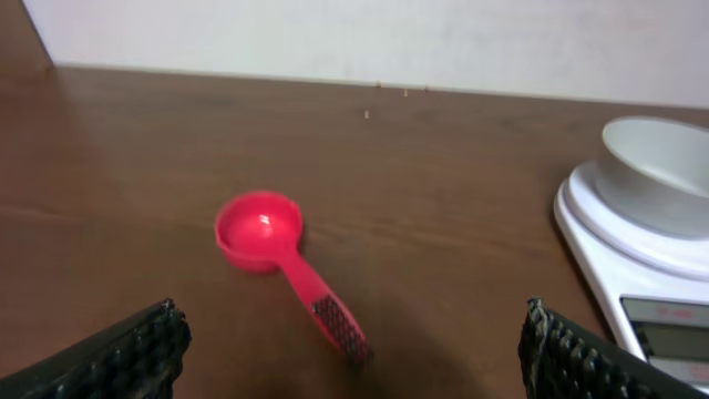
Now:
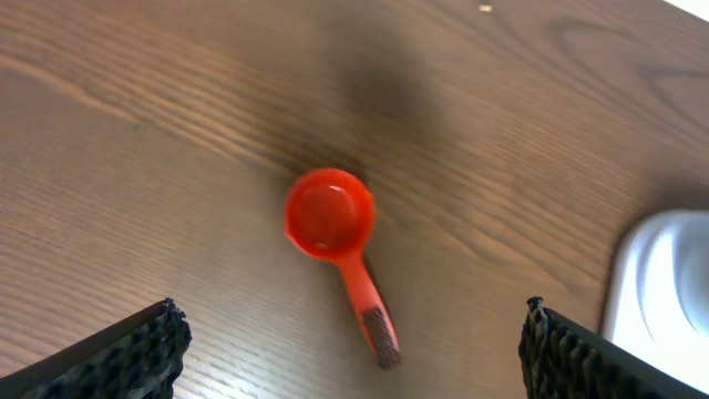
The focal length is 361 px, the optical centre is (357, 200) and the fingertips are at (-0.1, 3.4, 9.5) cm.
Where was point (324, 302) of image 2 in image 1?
[272, 313]
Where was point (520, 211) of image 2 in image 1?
[448, 212]
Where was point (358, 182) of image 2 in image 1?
[283, 198]
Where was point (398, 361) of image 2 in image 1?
[368, 354]
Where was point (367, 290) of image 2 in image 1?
[314, 282]
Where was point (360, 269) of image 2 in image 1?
[302, 264]
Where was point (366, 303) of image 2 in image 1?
[315, 293]
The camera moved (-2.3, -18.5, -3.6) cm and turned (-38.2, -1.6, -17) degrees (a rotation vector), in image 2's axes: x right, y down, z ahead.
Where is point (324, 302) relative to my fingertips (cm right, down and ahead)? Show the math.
Match in image 1: (272, 313)
Lens distortion: small
With the camera's turn undone = (272, 313) rotated by (38.2, 1.6, 17) degrees = (287, 36)
Parallax in y = 36 − 302 = -266 px
Pixels from centre = 36 − 200 = -164 px
Depth = (focal length × move down − pixels from centre × move ahead) ÷ parallax = (361 × (-18.5) − (-164) × (-3.6)) ÷ (-266) = (-6678.5 − 590.4) ÷ (-266) = -7268.9 ÷ (-266) = 27.3 cm
Right of the camera = (x − centre x) × depth ÷ focal length = (324 − 357) × 27.3 ÷ 361 = -2.5 cm
Down from the camera = (y − centre y) × depth ÷ focal length = (302 − 200) × 27.3 ÷ 361 = 7.7 cm
From the fingertips = (right, down, depth) − fingertips = (-2.5, 7.7, 27.3) − (-0.1, 3.4, 9.5) = (-2.4, 4.3, 17.8) cm
Would closing now pinch that exact spot? no
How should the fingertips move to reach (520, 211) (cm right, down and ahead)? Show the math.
Match in image 1: (448, 212)
Lens distortion: small
With the camera's turn undone = (448, 212) rotated by (38.2, 1.6, 17) degrees = (511, -23)
Parallax in y = -23 − 211 = -234 px
Pixels from centre = -23 − 200 = -223 px
Depth = (focal length × move down − pixels from centre × move ahead) ÷ parallax = (361 × (-18.5) − (-223) × (-3.6)) ÷ (-234) = (-6678.5 − 802.8) ÷ (-234) = -7481.3 ÷ (-234) = 32.0 cm
Right of the camera = (x − centre x) × depth ÷ focal length = (520 − 357) × 32.0 ÷ 361 = 14.4 cm
Down from the camera = (y − centre y) × depth ÷ focal length = (211 − 200) × 32.0 ÷ 361 = 1.0 cm
From the fingertips = (right, down, depth) − fingertips = (14.4, 1.0, 32.0) − (-0.1, 3.4, 9.5) = (14.5, -2.4, 22.5) cm
Would closing now pinch that exact spot? no
